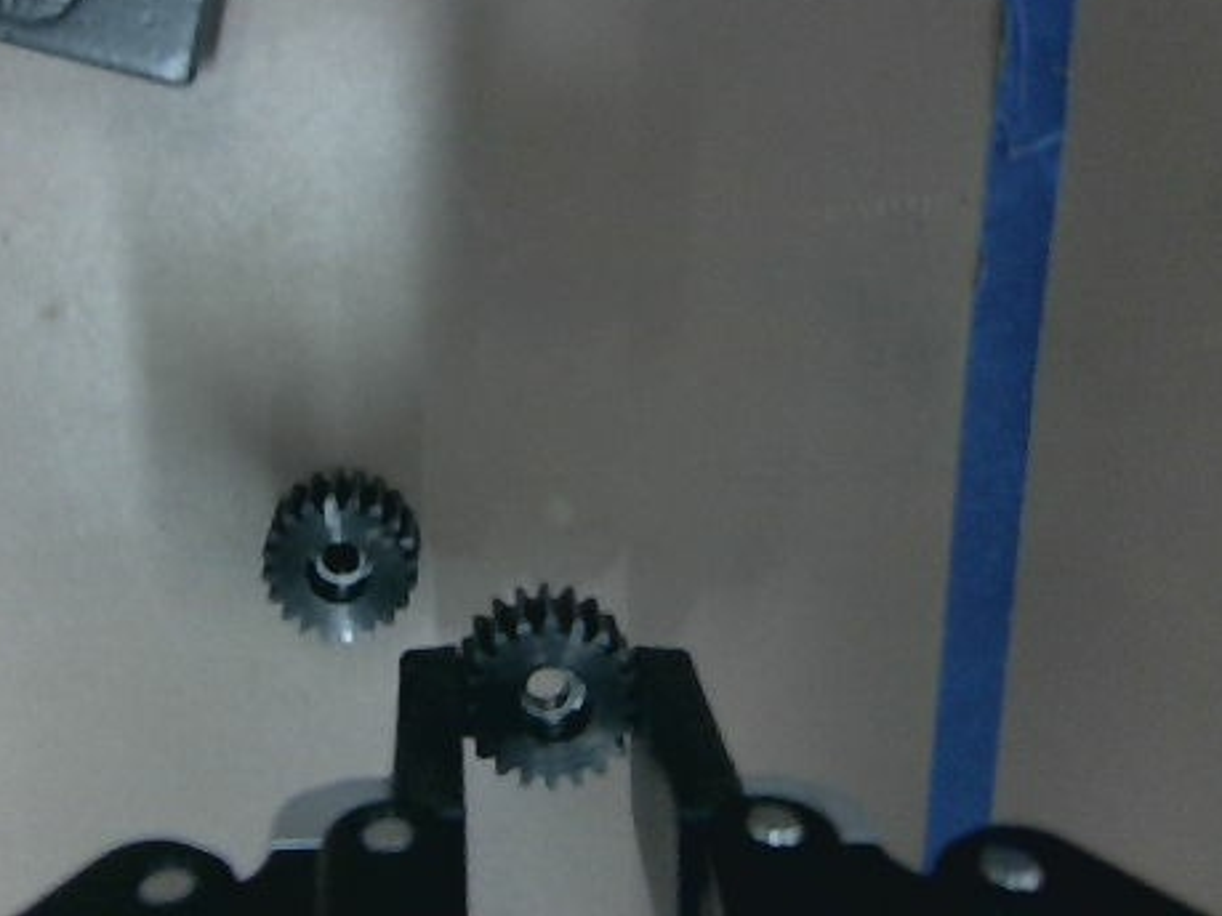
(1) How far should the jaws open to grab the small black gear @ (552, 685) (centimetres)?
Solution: 1.9 centimetres
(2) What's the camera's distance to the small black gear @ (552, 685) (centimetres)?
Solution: 15.4 centimetres
